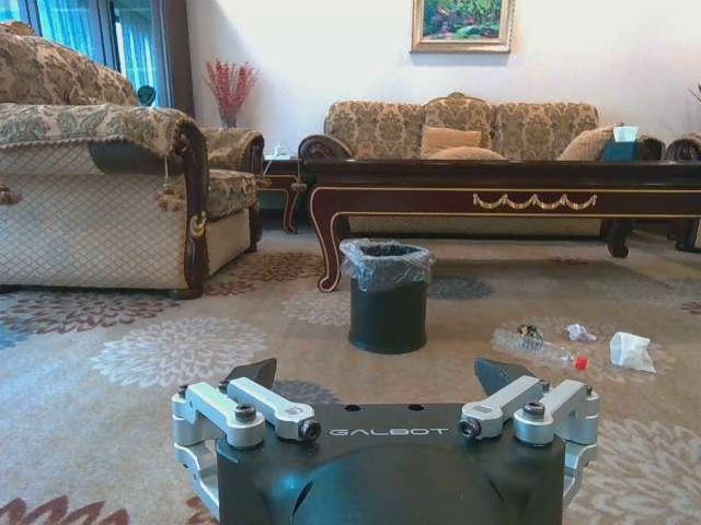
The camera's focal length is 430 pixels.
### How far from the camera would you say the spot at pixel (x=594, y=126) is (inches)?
127.3 inches.

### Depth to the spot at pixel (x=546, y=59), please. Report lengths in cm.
344.0 centimetres.

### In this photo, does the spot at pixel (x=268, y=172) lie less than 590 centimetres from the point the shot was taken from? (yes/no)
Yes.

